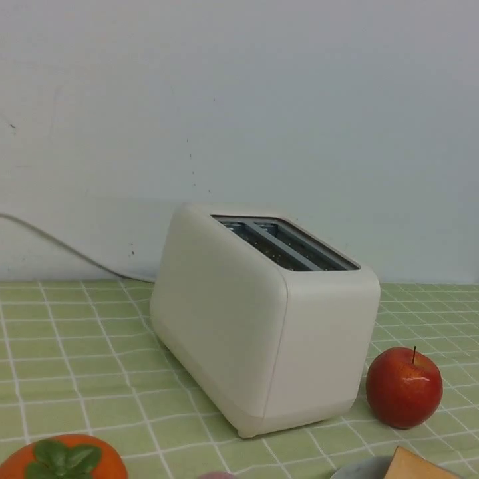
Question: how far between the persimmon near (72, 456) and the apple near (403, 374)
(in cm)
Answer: 33.1 centimeters

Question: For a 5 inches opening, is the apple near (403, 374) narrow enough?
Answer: Yes

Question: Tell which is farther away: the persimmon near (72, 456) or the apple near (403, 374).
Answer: The apple

